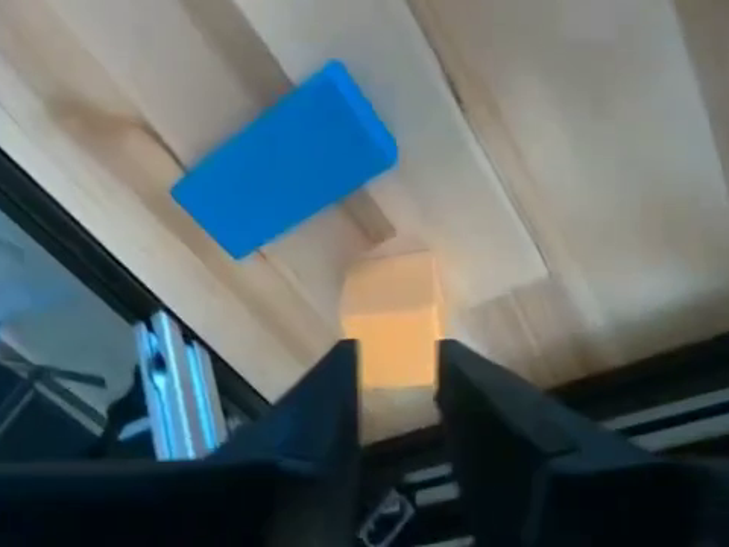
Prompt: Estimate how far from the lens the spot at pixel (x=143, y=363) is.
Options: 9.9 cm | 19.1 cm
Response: 19.1 cm

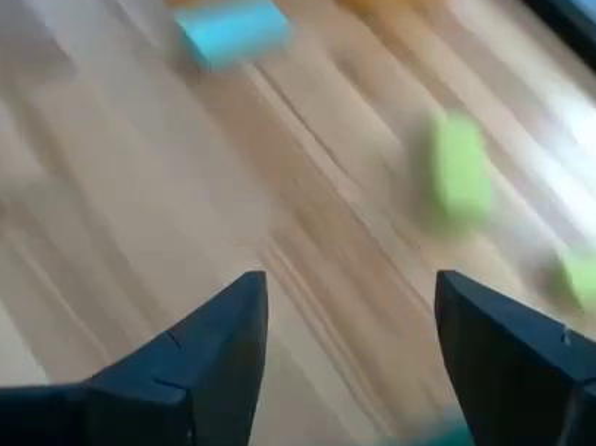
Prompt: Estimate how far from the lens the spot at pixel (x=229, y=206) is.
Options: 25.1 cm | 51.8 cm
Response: 25.1 cm

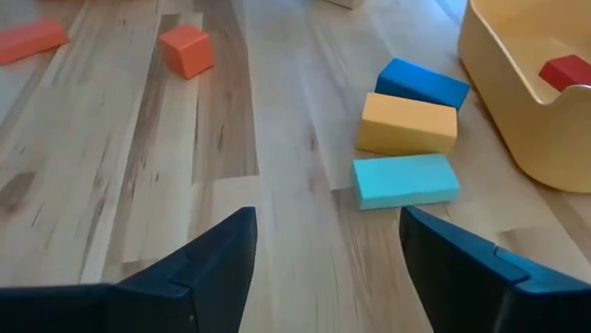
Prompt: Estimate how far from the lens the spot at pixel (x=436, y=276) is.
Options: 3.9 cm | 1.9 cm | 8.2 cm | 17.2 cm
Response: 8.2 cm

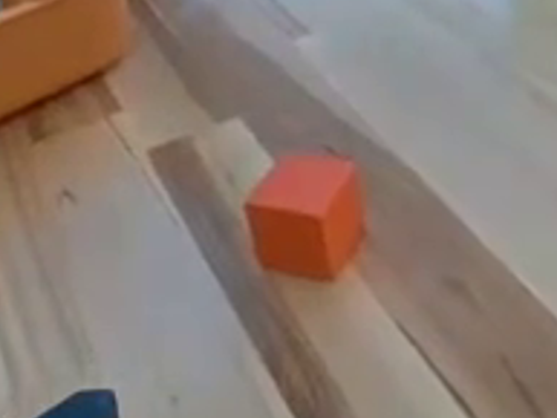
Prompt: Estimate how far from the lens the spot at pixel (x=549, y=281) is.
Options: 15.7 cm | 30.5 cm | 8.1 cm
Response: 30.5 cm

